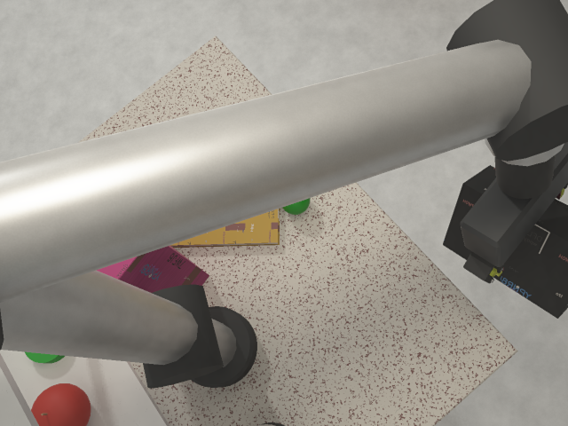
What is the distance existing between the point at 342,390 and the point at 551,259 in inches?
12.06

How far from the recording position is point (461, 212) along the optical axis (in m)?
0.634

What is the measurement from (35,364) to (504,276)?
2.091ft

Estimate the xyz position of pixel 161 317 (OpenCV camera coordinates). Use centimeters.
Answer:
(-10.3, 8.8, 45.6)

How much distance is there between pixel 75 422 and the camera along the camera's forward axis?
2.238 ft

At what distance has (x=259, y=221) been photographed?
0.777 m

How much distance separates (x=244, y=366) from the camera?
69.9 centimetres

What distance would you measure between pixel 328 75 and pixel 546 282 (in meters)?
1.295

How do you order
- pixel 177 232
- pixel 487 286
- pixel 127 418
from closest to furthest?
pixel 177 232 < pixel 127 418 < pixel 487 286

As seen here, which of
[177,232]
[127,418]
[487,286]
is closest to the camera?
[177,232]

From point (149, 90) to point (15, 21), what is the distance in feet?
4.831

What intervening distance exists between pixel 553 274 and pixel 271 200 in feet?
1.390

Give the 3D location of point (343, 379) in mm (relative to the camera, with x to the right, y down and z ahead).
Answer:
(77, 218, 710)

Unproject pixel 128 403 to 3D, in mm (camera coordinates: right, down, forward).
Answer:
(-210, 256, 730)

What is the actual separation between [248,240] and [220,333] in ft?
0.561

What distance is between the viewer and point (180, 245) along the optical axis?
2.596ft

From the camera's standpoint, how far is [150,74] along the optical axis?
6.127 ft

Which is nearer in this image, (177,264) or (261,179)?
(261,179)

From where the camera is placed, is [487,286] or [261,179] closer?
[261,179]

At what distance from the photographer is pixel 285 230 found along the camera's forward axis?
78.3 centimetres

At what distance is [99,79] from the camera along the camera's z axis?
6.205ft

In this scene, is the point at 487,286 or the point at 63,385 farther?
the point at 487,286

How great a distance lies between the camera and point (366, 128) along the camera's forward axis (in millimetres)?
289
